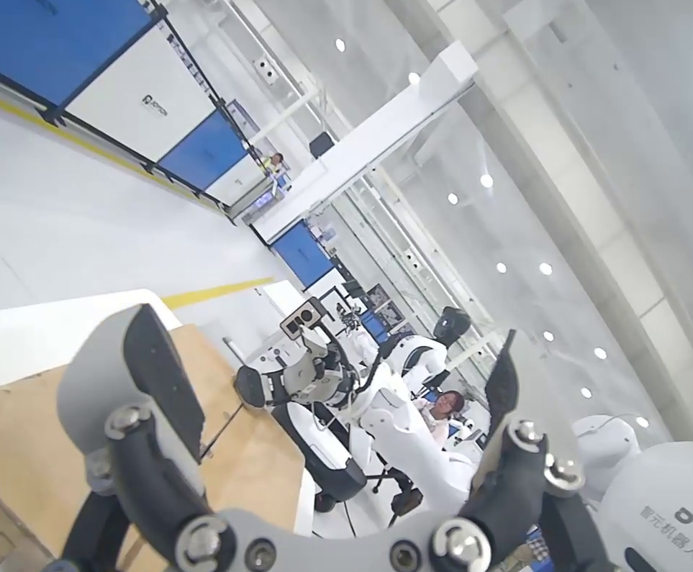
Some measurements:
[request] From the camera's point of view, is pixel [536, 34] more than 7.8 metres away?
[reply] no
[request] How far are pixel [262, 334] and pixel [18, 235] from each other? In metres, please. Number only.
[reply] 2.10
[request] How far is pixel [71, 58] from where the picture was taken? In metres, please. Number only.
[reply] 2.14
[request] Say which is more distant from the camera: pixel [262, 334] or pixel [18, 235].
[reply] pixel [262, 334]
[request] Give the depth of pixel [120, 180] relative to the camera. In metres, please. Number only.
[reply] 2.82
